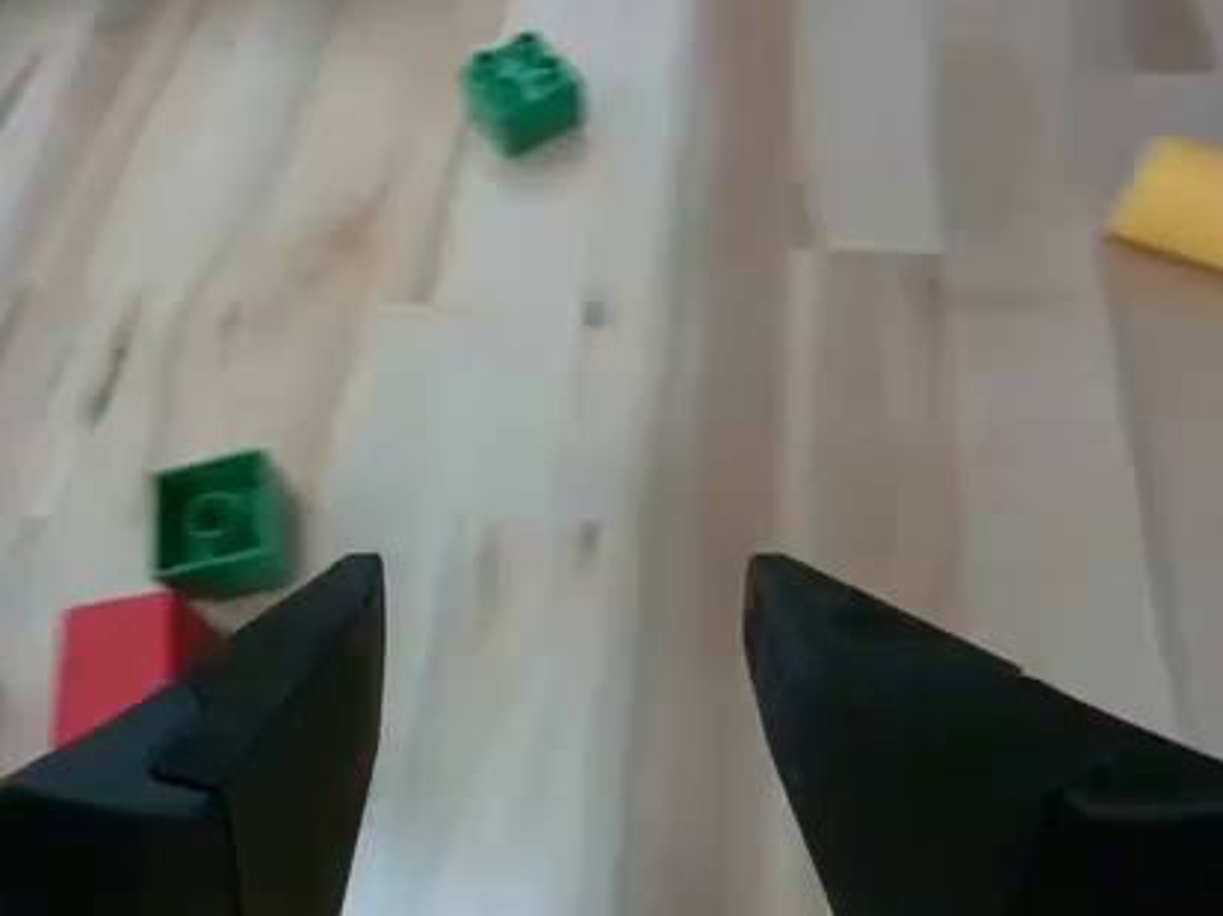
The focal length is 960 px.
Does the small green plastic brick at (521, 90) come in wider than 8 cm?

Nope.

in this photo, which way does the small green plastic brick at (521, 90) have to slide to end up at the red block at (134, 639): right or left?

Left.

Determine whether the red block at (134, 639) is down or up from the small green plastic brick at (521, 90) in the image.

Down.

